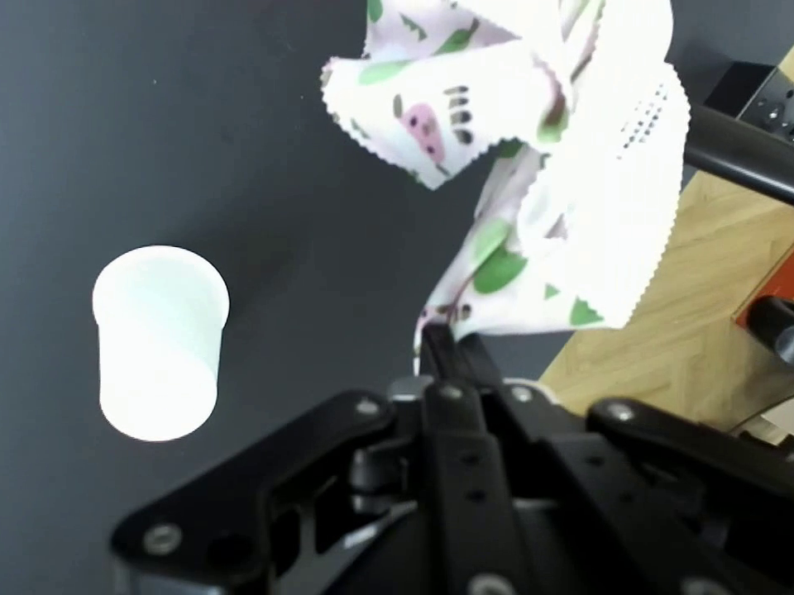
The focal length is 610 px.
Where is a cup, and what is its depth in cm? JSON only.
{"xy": [161, 296], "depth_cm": 37.6}
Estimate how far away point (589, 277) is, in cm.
13.8
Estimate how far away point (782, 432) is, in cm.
160.1
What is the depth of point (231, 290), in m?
0.43
